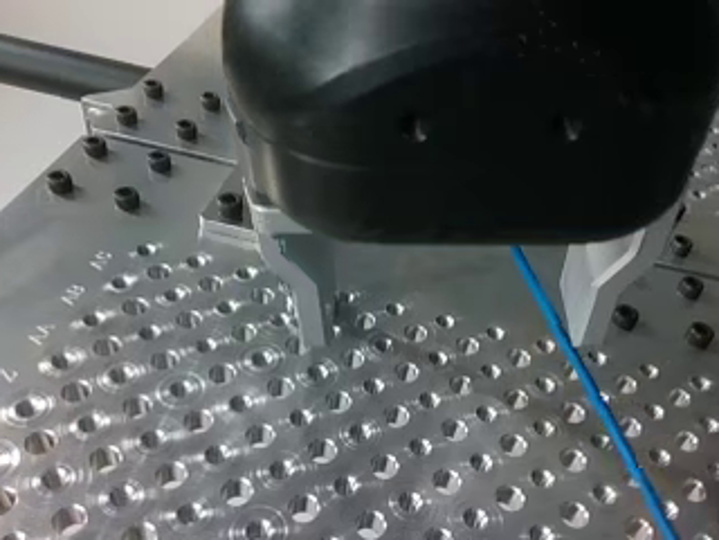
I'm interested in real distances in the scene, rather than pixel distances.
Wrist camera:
The estimated distance from the spot at x=565, y=442 to the spot at x=403, y=356 is 64 millimeters.
Ranking the spot at x=414, y=345 and the spot at x=392, y=516 by depth, the farther comes out as the spot at x=414, y=345.
The spot at x=41, y=446 is at a depth of 207 millimeters.
Looking through the camera, the spot at x=565, y=442 is about 227 millimeters away.
